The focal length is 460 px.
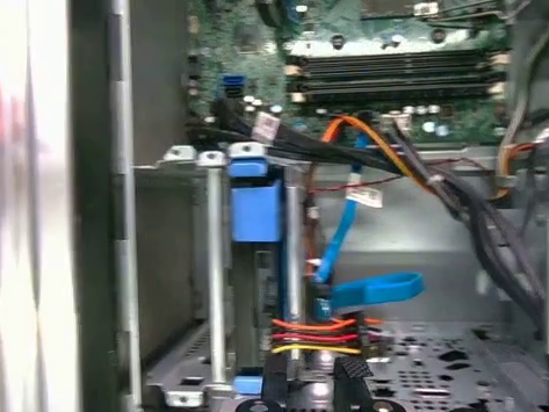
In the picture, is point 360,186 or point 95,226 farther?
point 360,186

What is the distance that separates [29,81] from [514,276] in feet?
1.38

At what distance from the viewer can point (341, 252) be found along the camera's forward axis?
37.9 cm

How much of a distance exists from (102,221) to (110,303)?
4.0cm

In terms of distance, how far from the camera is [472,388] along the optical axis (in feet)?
0.87

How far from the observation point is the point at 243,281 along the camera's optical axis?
23.3 cm

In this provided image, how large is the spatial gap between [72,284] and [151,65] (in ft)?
0.76

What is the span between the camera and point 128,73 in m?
0.22

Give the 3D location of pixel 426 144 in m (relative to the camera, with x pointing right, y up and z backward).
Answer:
(0.116, 0.047, -0.349)

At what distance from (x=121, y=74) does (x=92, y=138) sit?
34 mm

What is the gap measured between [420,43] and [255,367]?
0.26m

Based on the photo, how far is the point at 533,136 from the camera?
339 millimetres

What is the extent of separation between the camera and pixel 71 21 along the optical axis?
0.22 m

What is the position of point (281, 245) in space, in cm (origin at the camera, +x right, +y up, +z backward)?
(0.4, -2.0, -23.5)

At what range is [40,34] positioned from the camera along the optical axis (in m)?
0.41

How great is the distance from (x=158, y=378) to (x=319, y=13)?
0.28m

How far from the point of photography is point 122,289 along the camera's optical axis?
0.741 feet

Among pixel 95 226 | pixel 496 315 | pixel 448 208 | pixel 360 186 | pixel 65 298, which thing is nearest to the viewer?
pixel 95 226

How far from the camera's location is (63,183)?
0.41m

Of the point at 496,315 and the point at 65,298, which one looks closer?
the point at 496,315

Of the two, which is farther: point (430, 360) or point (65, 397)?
point (65, 397)

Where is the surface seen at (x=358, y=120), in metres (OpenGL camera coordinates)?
(0.060, 0.061, -0.326)

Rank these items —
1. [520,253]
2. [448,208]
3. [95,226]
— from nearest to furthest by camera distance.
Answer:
[95,226] < [520,253] < [448,208]
